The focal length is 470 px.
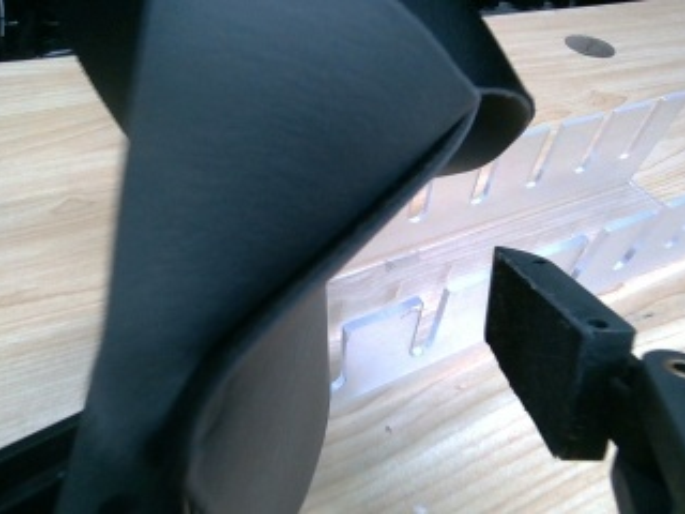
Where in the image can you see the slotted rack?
[570,183]

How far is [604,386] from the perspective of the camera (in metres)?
0.075

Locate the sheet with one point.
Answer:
[281,193]

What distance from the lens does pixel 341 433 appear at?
7.98 inches

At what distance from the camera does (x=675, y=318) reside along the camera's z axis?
24.7 centimetres

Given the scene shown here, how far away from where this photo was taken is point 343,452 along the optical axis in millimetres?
197
